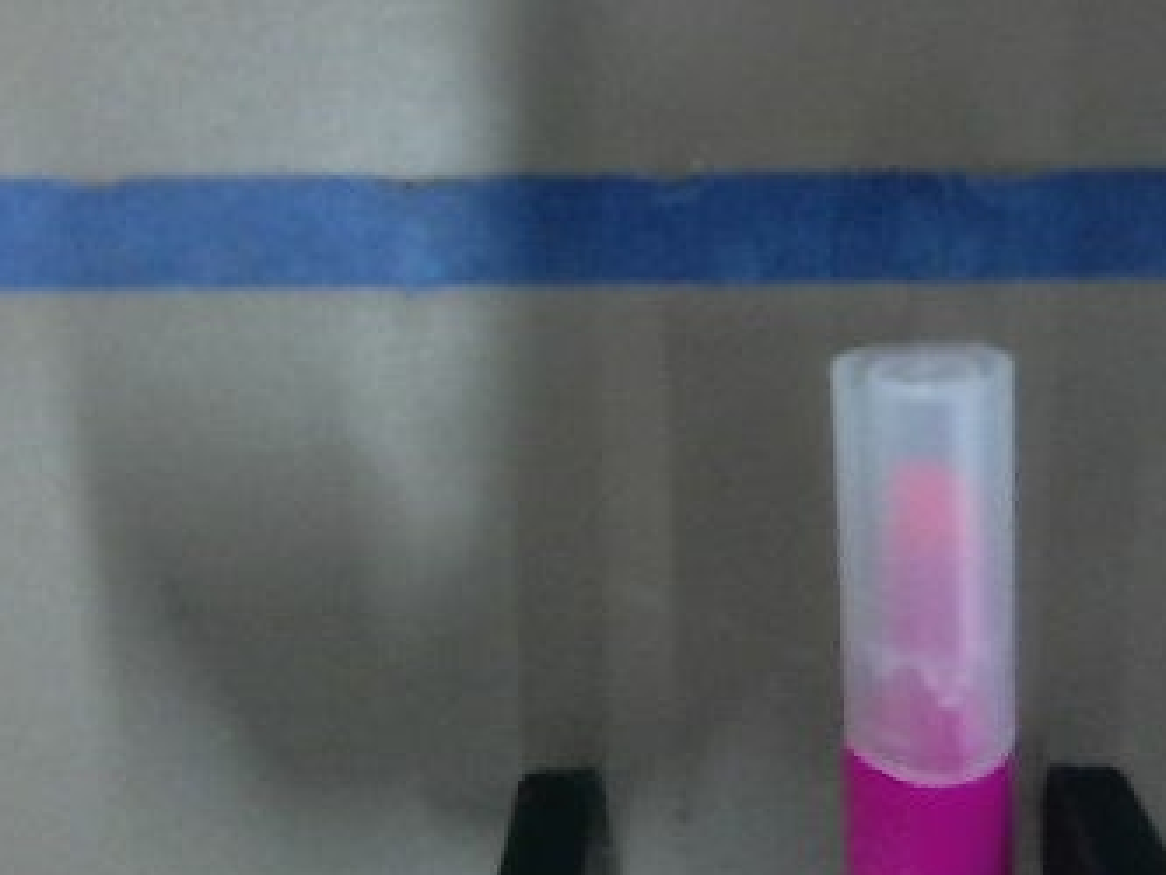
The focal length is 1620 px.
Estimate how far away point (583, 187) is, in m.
0.142
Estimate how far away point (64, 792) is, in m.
0.152
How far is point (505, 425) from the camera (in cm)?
14.7
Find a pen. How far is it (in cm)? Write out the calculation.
Position in the image: (922, 414)
Opposite edges: (846, 732), (1014, 728)
Apparent size = sqrt((1014 - 846)**2 + (732 - 728)**2) = 168 px
Physical size ~ 1.5 cm
Depth = focal length * physical size / apparent size = 1620 * 1.5 / 168 = 14.5 cm
